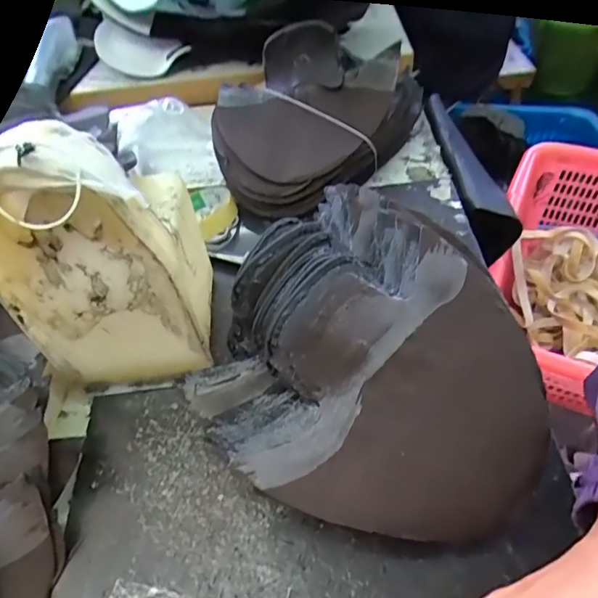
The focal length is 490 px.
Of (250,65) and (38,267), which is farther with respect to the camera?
(250,65)

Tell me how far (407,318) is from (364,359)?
38mm

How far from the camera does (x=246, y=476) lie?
0.264 m

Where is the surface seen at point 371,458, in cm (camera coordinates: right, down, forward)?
(4.2, 9.1, 27.9)

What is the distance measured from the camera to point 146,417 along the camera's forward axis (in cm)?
37.9

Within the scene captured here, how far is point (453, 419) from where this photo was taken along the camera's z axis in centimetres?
29.0

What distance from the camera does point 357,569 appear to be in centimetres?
30.1

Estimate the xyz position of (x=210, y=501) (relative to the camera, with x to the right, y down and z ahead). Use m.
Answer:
(-0.062, 0.140, 0.336)

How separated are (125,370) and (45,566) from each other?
0.138 m

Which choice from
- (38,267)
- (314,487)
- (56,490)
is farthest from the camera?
(56,490)

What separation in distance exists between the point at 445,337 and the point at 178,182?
0.226 meters

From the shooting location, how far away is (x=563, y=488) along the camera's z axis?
1.051 feet

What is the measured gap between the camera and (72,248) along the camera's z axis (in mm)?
287

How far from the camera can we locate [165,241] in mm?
309

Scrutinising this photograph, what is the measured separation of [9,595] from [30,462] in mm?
79

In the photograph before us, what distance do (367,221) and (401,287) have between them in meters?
0.063

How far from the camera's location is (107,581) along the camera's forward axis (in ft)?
1.022

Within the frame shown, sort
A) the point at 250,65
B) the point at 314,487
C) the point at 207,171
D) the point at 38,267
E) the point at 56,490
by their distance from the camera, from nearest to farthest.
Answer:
the point at 314,487 < the point at 38,267 < the point at 56,490 < the point at 207,171 < the point at 250,65

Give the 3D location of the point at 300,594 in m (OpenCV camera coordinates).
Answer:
(0.001, 0.180, 0.297)

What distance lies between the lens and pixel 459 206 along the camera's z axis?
48.7cm

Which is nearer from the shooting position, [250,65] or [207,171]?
[207,171]

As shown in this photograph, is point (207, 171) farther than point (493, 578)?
Yes

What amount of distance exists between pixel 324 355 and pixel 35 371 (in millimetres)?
221
